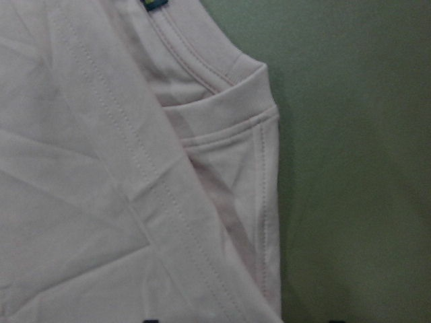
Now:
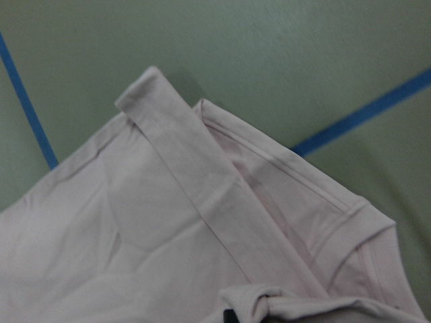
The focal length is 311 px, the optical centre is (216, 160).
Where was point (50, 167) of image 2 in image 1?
out of view
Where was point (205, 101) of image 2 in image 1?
out of view
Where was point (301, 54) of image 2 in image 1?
out of view
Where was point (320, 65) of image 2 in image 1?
out of view
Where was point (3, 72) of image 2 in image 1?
out of view
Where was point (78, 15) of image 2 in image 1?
out of view
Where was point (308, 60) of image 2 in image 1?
out of view
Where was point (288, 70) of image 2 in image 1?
out of view
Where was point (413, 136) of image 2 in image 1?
out of view
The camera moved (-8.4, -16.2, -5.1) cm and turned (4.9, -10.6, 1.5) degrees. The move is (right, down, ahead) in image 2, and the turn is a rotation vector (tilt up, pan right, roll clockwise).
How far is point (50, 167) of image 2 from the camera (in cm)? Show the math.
In image 1: out of view, so can't triangulate
Estimated depth ≈ 27.2 cm
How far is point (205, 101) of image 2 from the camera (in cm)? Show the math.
In image 1: out of view, so can't triangulate
Estimated depth ≈ 23.1 cm
